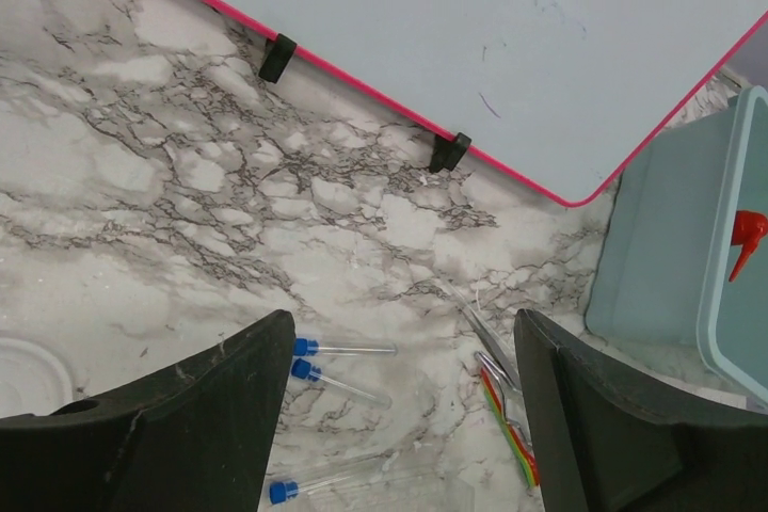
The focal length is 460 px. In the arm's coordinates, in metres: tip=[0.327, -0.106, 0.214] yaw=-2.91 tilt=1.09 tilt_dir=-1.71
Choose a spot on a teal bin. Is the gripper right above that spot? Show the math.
Teal bin: pixel (728, 164)
Going straight down, the gripper lands at: (248, 313)
Offset right in the picture ~ 0.385 m
Offset up in the picture ~ 0.134 m
Picture right, in the arm's axes = (cos(yaw), sin(yaw)) = (cos(-2.91), sin(-2.91)) = (-0.973, -0.230)
Picture up, in the arm's axes = (-sin(yaw), cos(yaw)) = (0.230, -0.973)
Move = offset right * picture right + offset up * picture up = 0.385 * (-0.973, -0.230) + 0.134 * (0.230, -0.973) = (-0.344, -0.219) m
Target = tip + move = (0.327, -0.106) + (-0.344, -0.219) = (-0.017, -0.325) m
Distance to move = sqrt((-0.344)**2 + (-0.219)**2) = 0.408 m
Lined up (within 0.02 m)? 0.408 >= 0.02, so no
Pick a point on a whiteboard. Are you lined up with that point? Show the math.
Whiteboard: pixel (558, 79)
Going straight down, the gripper lands at: (248, 313)
Offset right in the picture ~ 0.204 m
Offset up in the picture ~ 0.183 m
Picture right, in the arm's axes = (cos(yaw), sin(yaw)) = (cos(-2.91), sin(-2.91)) = (-0.973, -0.230)
Picture up, in the arm's axes = (-sin(yaw), cos(yaw)) = (0.230, -0.973)
Move = offset right * picture right + offset up * picture up = 0.204 * (-0.973, -0.230) + 0.183 * (0.230, -0.973) = (-0.156, -0.225) m
Target = tip + move = (0.327, -0.106) + (-0.156, -0.225) = (0.171, -0.331) m
Distance to move = sqrt((-0.156)**2 + (-0.225)**2) = 0.274 m
Lined up (within 0.02 m)? 0.274 >= 0.02, so no
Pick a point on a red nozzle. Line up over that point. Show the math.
Red nozzle: pixel (752, 224)
Going straight down, the gripper lands at: (248, 313)
Offset right in the picture ~ 0.410 m
Offset up in the picture ~ 0.079 m
Picture right, in the arm's axes = (cos(yaw), sin(yaw)) = (cos(-2.91), sin(-2.91)) = (-0.973, -0.230)
Picture up, in the arm's axes = (-sin(yaw), cos(yaw)) = (0.230, -0.973)
Move = offset right * picture right + offset up * picture up = 0.410 * (-0.973, -0.230) + 0.079 * (0.230, -0.973) = (-0.381, -0.171) m
Target = tip + move = (0.327, -0.106) + (-0.381, -0.171) = (-0.054, -0.277) m
Distance to move = sqrt((-0.381)**2 + (-0.171)**2) = 0.418 m
Already lined up (within 0.02 m)? 0.418 >= 0.02, so no
